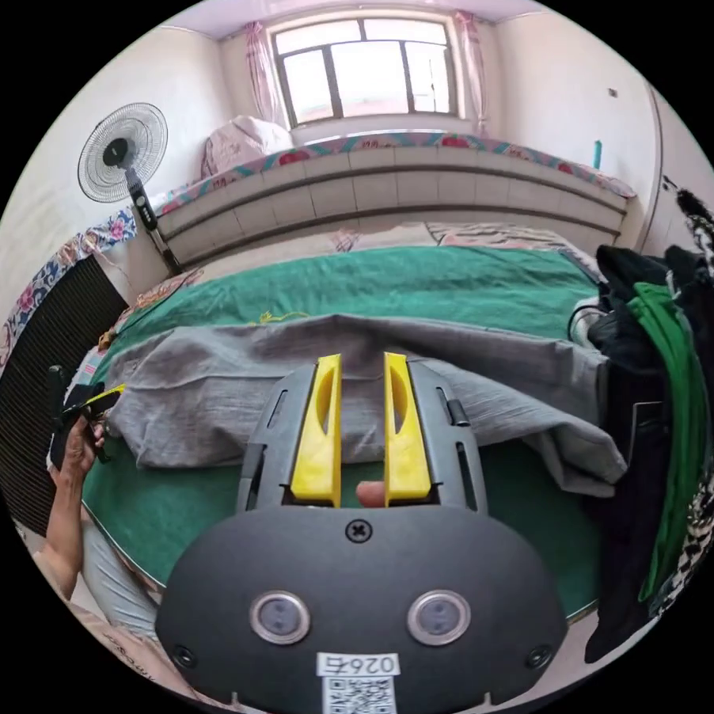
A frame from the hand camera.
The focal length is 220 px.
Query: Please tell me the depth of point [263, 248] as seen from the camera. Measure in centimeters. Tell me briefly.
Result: Approximately 73.3 centimeters.
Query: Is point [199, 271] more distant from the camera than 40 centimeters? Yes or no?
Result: yes
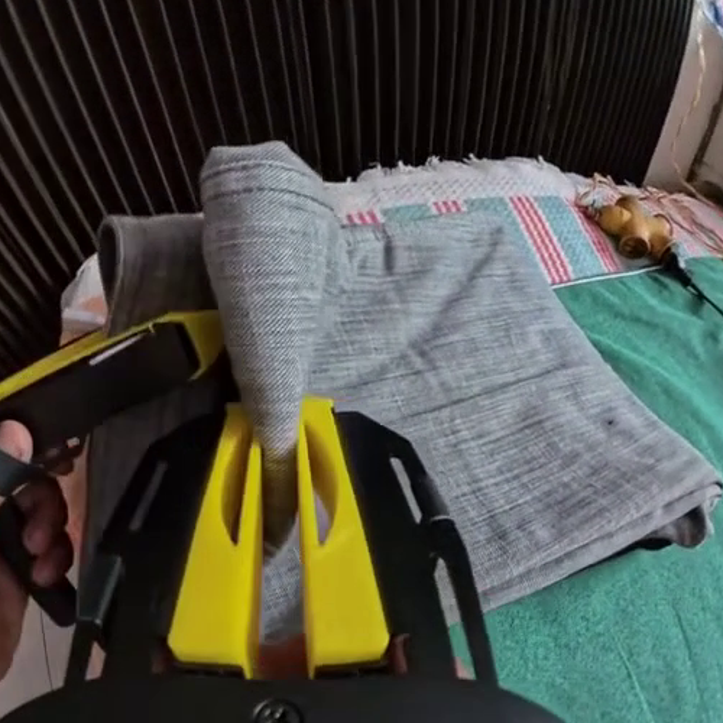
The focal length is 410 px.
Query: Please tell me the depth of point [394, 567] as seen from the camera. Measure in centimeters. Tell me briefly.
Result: Approximately 7.0 centimeters.
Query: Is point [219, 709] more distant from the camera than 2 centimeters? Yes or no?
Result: yes
